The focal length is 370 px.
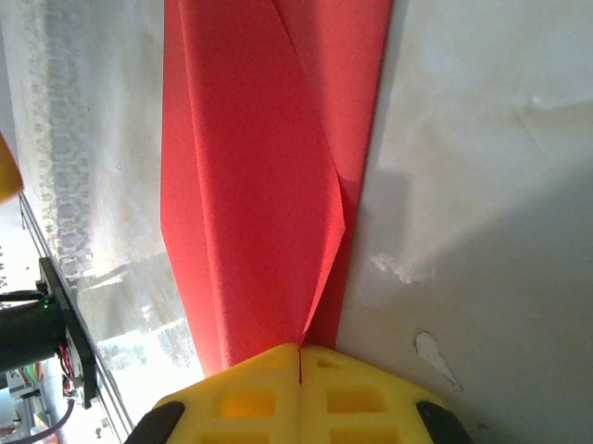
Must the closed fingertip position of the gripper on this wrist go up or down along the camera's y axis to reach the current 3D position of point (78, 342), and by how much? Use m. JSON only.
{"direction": "down", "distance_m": 0.073}

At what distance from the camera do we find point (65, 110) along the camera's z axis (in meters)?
0.265

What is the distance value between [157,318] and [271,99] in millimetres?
137

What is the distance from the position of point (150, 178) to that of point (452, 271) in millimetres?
137

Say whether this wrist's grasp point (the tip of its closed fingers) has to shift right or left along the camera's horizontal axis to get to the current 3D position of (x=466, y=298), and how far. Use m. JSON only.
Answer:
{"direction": "right", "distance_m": 0.029}

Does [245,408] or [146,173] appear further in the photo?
[146,173]

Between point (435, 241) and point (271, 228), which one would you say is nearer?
point (435, 241)

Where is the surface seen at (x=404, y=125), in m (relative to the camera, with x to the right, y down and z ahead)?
(0.020, -0.018, 0.067)

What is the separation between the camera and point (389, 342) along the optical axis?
0.076 meters

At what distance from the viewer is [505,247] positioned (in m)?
0.057

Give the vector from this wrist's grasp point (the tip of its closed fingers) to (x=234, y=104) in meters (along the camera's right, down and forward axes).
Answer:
(-0.017, -0.067, 0.002)

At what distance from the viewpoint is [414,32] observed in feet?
0.205

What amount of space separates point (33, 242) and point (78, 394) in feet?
0.941

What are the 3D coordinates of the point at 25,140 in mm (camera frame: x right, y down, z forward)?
(-335, -106, 445)

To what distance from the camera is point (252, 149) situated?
0.308ft

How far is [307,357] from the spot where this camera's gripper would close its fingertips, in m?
0.013

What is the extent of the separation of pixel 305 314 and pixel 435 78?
59mm

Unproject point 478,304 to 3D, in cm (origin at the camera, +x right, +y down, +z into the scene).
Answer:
(3.1, 1.3, 6.1)

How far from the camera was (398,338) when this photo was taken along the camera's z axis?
75mm

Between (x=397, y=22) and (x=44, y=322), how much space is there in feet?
1.391

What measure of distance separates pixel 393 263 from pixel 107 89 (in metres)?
0.182

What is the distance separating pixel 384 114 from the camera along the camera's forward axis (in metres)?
0.069

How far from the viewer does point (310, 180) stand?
84 millimetres

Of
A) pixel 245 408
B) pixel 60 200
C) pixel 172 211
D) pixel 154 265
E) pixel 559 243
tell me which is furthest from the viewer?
pixel 60 200

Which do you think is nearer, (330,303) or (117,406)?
(330,303)

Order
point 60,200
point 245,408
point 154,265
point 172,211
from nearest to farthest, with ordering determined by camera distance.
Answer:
point 245,408 < point 172,211 < point 154,265 < point 60,200

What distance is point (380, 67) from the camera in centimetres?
6.9
